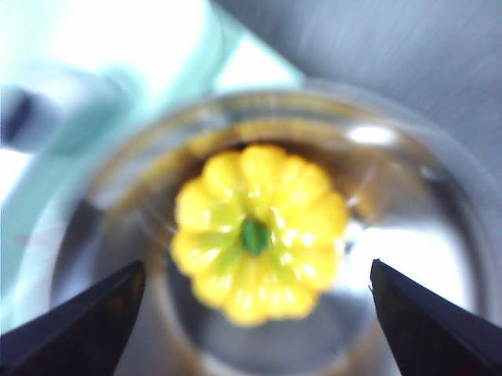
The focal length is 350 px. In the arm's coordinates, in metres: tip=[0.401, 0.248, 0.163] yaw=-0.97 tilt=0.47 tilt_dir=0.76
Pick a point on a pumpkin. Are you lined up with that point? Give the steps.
Pumpkin: at (258, 230)
Spot straight below the gripper: (263, 264)
Offset right in the image ≈ -0.002 m
Offset up in the image ≈ 0.013 m
Image right, in the arm's axes = (cos(yaw), sin(yaw)) = (cos(-0.97), sin(-0.97)) = (0.565, -0.825)
Image up, in the arm's axes = (-sin(yaw), cos(yaw)) = (0.825, 0.565)
Move = offset right × image right + offset up × image up = -0.002 × (0.565, -0.825) + 0.013 × (0.825, 0.565) = (0.010, 0.009) m
New position = tip + move = (0.401, 0.248) + (0.010, 0.009) = (0.411, 0.257) m
Distance to move = √(0.010² + 0.009²) = 0.013 m
Lined up (within 0.02 m)? 0.013 < 0.02, so yes
